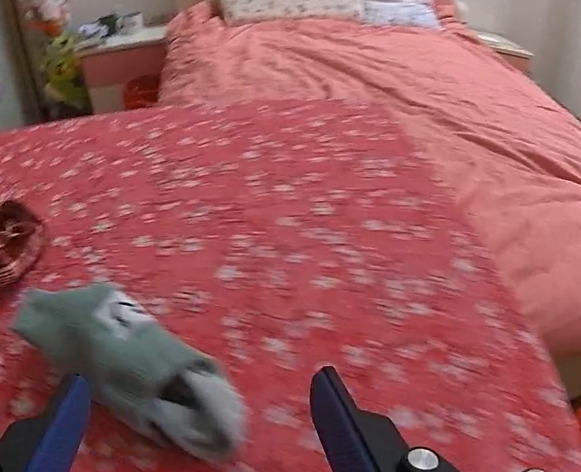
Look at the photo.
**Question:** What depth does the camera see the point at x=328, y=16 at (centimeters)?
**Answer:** 176 centimeters

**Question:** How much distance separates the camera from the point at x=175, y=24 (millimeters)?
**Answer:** 1630 millimeters

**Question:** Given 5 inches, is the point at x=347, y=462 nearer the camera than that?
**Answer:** yes

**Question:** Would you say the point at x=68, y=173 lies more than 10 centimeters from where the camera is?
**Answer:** yes

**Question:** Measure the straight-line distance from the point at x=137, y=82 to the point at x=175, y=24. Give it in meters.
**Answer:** 0.32 meters

